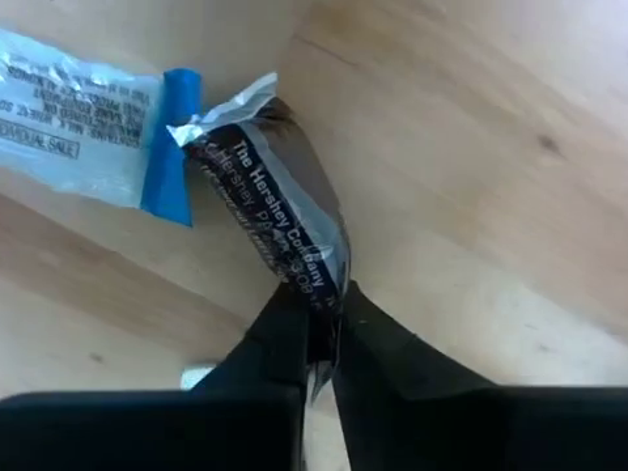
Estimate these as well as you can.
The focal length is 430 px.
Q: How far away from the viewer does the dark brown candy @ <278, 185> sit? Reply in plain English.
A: Looks like 8.3 centimeters.
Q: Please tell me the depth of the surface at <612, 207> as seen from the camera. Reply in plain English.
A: It's 11.3 centimeters away.
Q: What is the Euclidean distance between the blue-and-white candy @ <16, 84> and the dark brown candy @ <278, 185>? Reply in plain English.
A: Around 5.2 centimeters, point to point.
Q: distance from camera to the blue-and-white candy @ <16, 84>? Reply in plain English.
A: 7.5 centimeters.
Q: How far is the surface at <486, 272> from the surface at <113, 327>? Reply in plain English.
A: Somewhere around 9.6 centimeters.
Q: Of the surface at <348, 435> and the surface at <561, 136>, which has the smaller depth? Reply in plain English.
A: the surface at <348, 435>
